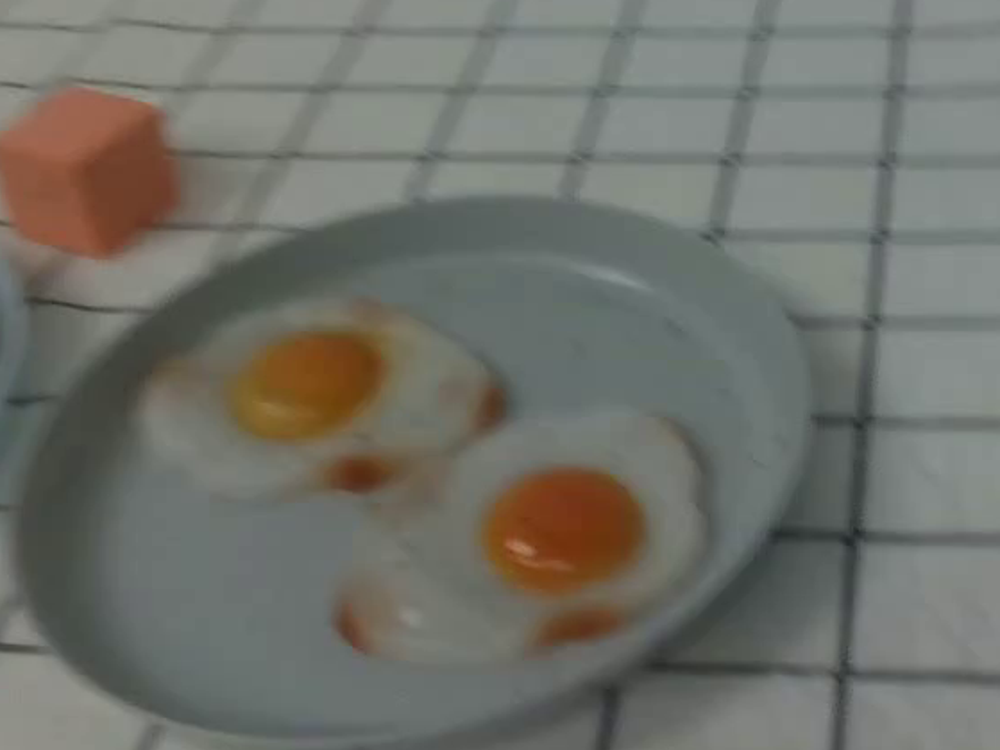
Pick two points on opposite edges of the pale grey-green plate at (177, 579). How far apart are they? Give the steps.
Actual span ≈ 18.7 cm
Opposite edges: (15, 561), (809, 391)
Span in pixels = √((809 − 15)² + (561 − 391)²) = 812 px
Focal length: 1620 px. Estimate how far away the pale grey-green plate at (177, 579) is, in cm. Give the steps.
Distance from the camera = focal length × actual span / span in pixels = 1620 × 18.7 / 812 = 37.3 cm
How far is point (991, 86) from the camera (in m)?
0.518
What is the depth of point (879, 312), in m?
0.436
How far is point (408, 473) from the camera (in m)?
0.392
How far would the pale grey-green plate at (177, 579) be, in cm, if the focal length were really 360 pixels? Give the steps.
Distance from the camera = focal length × actual span / span in pixels = 360 × 18.7 / 812 = 8.3 cm
